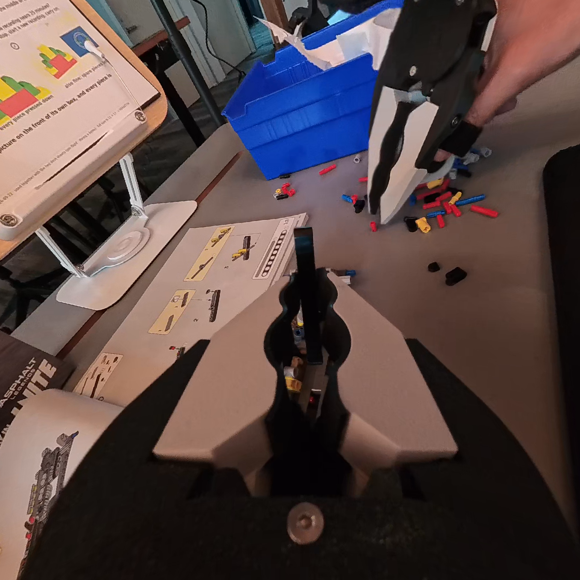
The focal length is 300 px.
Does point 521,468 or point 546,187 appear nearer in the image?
point 521,468

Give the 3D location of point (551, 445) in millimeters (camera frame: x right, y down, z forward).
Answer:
(136, 80, 141)

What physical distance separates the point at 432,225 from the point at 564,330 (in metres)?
0.141

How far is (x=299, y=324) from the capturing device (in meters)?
0.220

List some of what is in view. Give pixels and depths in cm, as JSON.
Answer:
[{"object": "open instruction booklet", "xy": [223, 264], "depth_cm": 36.8}, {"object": "long black beam", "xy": [307, 296], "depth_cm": 13.9}]

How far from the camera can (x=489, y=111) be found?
0.707ft

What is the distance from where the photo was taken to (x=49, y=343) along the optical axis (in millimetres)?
416

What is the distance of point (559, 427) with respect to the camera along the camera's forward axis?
0.473 ft

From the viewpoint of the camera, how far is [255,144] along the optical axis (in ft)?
1.392

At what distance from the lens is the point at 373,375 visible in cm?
8.0

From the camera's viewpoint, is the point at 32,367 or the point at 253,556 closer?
the point at 253,556

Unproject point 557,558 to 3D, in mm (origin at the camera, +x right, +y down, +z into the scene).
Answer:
(44, 43, 43)

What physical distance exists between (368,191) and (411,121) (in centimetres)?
6.7

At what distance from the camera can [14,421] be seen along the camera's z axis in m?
0.283

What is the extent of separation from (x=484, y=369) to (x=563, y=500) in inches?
2.82

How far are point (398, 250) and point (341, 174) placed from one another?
0.561 ft

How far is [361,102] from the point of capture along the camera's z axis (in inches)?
14.32
